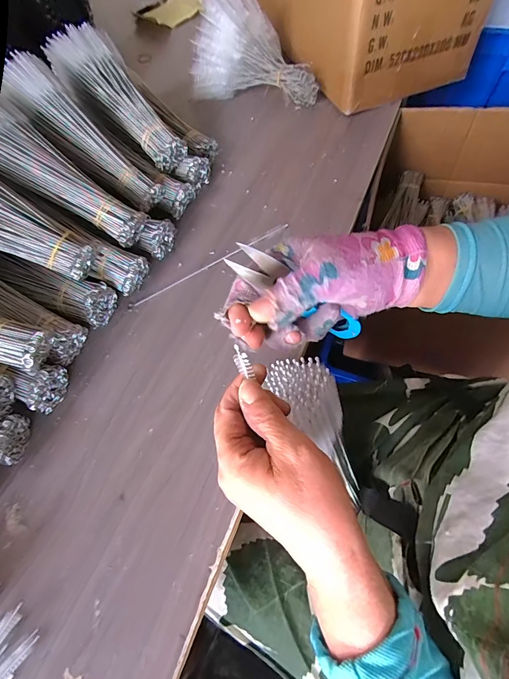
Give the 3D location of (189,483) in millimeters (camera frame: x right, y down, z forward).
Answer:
(-62, 137, 347)

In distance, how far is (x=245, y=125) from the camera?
635 mm

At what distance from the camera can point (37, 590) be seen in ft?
0.992

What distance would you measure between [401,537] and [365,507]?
0.180 ft

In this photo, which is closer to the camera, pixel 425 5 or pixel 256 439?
pixel 256 439

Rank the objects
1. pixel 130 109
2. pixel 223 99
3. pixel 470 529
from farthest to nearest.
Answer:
1. pixel 223 99
2. pixel 130 109
3. pixel 470 529

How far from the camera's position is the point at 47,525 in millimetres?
331

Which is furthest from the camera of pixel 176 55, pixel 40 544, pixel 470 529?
pixel 176 55

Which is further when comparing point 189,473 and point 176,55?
point 176,55

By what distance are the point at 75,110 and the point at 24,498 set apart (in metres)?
0.461

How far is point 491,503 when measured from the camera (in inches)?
8.05

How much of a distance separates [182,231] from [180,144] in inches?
4.54

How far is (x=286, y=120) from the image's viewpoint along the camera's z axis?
625 millimetres

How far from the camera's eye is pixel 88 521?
1.077ft

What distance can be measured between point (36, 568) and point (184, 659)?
0.146 metres

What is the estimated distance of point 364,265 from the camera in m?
0.237

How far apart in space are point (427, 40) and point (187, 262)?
1.715ft

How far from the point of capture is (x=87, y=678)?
0.908ft

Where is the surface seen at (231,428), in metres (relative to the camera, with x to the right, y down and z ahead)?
(-0.014, 0.056, 0.226)

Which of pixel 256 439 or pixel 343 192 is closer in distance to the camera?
pixel 256 439

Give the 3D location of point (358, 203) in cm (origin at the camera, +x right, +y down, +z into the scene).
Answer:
(14.7, -19.3, 51.6)

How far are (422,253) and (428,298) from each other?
0.047 metres

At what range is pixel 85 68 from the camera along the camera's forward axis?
1.652 feet
